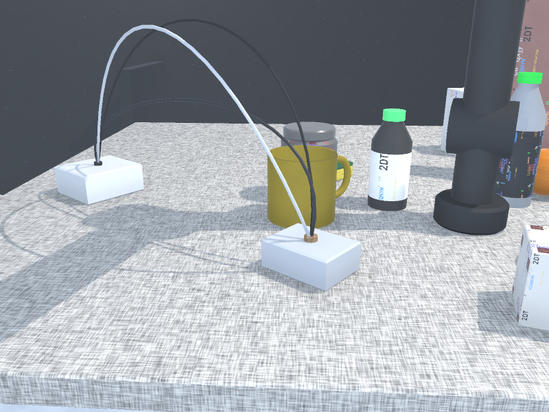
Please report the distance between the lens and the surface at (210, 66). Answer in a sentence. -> The camera is 47.3 cm from the surface at (210, 66).
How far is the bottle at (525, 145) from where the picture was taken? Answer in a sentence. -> It's about 67.7 cm away.
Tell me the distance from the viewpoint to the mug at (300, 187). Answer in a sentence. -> It's about 61.3 cm away.
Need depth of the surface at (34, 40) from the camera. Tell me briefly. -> 248.8 cm.
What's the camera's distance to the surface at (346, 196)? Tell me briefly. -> Looks like 75.5 cm.
